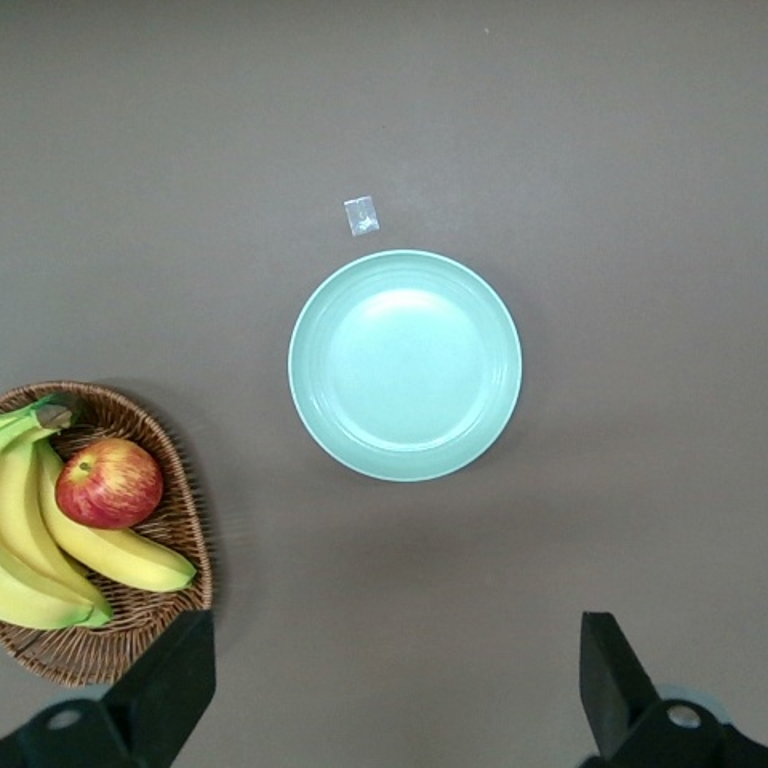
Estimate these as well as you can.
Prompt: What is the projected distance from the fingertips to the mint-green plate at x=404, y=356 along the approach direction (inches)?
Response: Measured along the approach axis, the fingertips are short of the mint-green plate at x=404, y=356 by 15.3 inches.

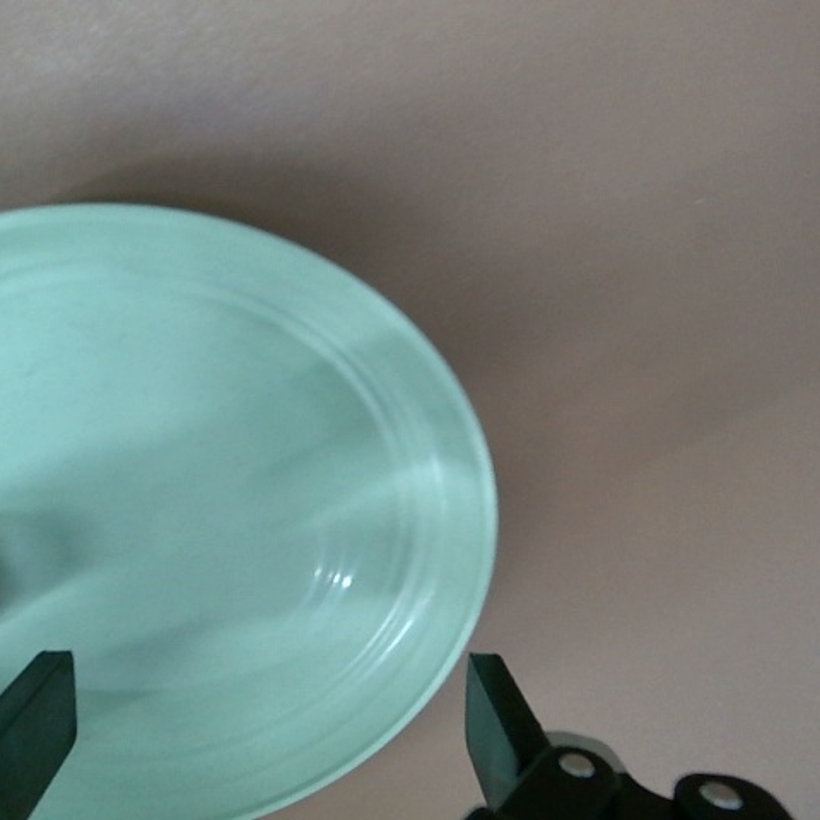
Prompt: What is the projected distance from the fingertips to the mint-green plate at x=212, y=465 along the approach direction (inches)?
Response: Measured along the approach axis, the fingertips are short of the mint-green plate at x=212, y=465 by 1.0 inches.

